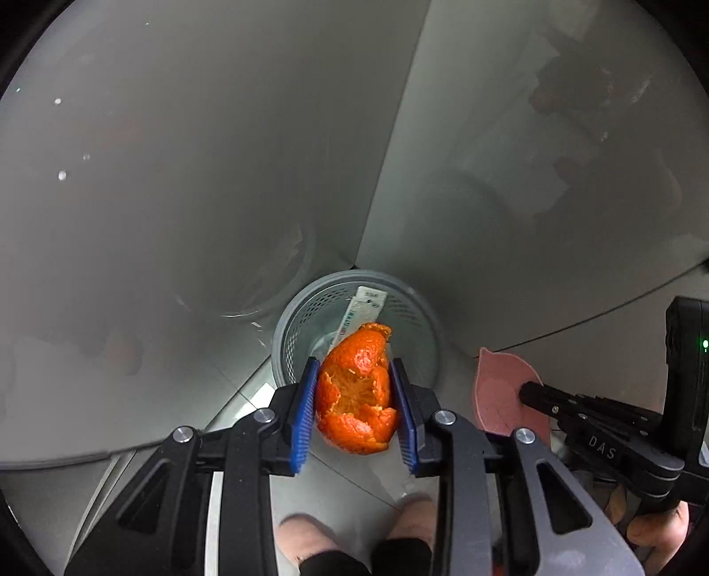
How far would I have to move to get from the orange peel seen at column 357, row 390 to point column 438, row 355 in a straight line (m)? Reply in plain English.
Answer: Approximately 0.365 m.
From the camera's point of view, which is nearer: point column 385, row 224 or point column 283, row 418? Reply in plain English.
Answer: Point column 283, row 418 is in front.
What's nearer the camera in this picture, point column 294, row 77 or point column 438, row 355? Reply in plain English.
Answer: Should be point column 294, row 77.
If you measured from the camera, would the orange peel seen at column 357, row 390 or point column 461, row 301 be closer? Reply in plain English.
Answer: The orange peel seen at column 357, row 390.
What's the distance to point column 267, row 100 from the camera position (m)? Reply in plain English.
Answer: About 0.114 m from the camera.
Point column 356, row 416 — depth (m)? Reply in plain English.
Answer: 0.090 m or so.
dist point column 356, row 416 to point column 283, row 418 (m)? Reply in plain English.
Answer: About 0.027 m.
